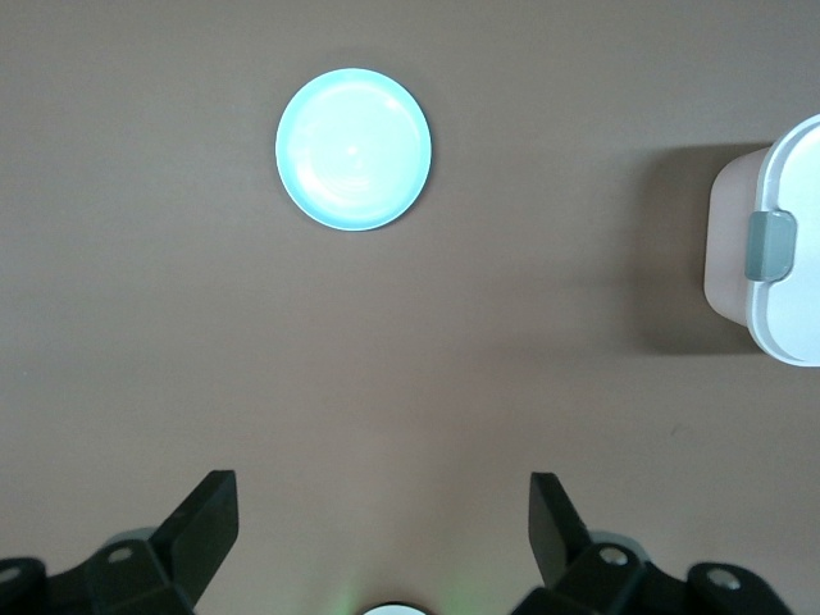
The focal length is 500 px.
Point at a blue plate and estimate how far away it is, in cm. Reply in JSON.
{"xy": [354, 150], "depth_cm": 59.8}
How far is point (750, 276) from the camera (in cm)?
47.1
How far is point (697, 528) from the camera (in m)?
0.681
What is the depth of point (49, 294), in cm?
65.4
